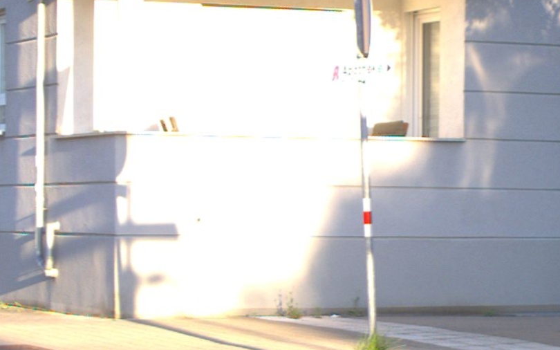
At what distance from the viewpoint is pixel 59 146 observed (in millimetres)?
24290

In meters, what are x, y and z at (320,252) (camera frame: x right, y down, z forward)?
(0.40, 0.76, 23.50)

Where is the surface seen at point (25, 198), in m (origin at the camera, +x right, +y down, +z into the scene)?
(-2.74, 0.25, 25.51)

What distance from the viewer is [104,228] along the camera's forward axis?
23277 millimetres

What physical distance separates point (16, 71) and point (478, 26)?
17.4 ft

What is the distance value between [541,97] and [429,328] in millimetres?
2892

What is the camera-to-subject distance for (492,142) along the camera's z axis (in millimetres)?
24481

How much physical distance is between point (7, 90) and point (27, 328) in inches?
158

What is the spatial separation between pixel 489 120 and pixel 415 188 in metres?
1.12

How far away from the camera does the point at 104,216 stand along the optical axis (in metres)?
23.3

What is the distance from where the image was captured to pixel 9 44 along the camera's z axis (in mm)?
26349

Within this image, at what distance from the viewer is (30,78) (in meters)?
25.3

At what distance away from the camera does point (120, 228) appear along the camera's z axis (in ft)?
75.0

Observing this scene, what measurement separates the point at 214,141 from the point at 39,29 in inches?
88.7

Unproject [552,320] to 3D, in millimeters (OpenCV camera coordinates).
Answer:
(2863, 1518, 24827)

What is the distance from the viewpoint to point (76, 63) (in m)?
24.0

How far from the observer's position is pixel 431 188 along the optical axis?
2405 centimetres

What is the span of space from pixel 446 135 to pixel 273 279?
11.4 feet
